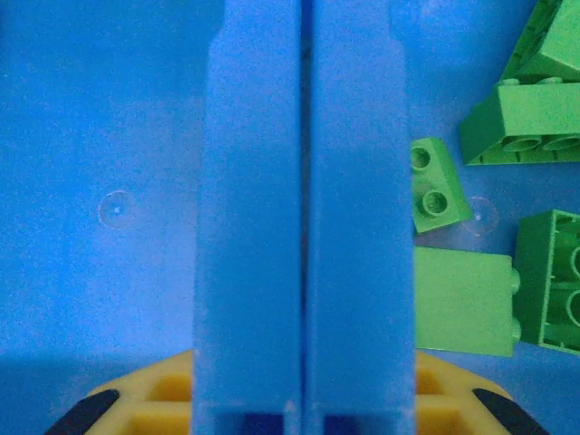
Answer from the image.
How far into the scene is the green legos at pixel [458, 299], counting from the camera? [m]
0.107 meters
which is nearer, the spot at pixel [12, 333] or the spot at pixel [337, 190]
The spot at pixel [337, 190]
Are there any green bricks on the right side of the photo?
Yes, there are several green bricks on the right side.
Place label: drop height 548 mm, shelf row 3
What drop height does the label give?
548 mm
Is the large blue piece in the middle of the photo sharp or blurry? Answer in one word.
Blurry
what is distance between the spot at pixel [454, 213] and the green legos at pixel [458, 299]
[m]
0.029 meters
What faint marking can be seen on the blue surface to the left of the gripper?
A small circle
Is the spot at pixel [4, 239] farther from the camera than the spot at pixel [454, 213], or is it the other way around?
The spot at pixel [4, 239]
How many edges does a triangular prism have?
Nine edges
